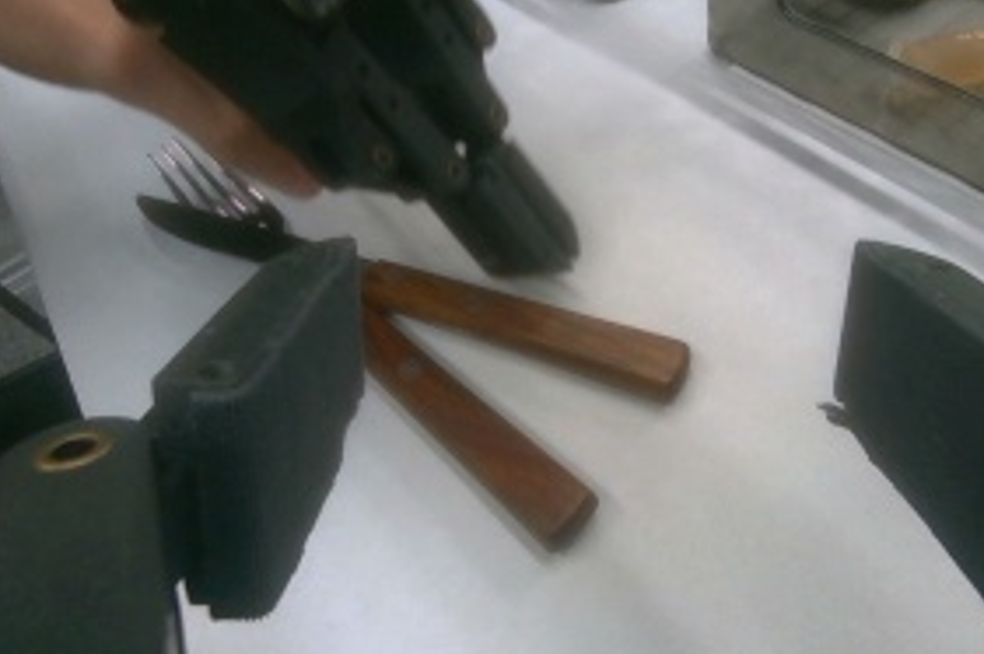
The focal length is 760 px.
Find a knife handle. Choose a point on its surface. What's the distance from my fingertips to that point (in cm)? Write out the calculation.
Where the fingertips would meet: pixel (591, 279), depth ≈ 11.2 cm
Knife handle: pixel (551, 501), depth ≈ 17.6 cm
Ahead = object depth - fingertip depth = 17.6 - 11.2 = 6.4 cm
Right of the fingertips ≈ -0.4 cm
Down from the fingertips ≈ 5.5 cm
Total distance = √(ahead² + right² + down²) = √(6.4² + (-0.4)² + 5.5²) = 8.4 cm
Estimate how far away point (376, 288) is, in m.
0.227
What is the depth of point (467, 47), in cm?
20.0
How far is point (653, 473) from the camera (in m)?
0.187
